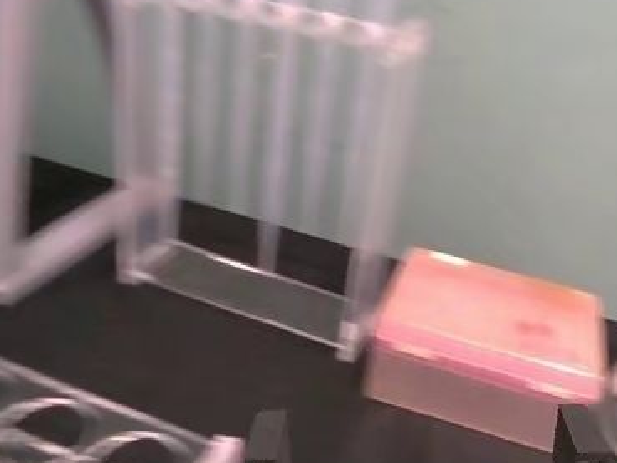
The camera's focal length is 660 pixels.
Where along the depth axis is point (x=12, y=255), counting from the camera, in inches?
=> Looks like 16.0 in.
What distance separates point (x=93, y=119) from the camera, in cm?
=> Roughly 93.3 cm.
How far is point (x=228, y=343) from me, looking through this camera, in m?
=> Approximately 0.401 m.
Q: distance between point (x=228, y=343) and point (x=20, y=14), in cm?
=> Estimated: 21.2 cm.
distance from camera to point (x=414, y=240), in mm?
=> I'd estimate 831 mm.
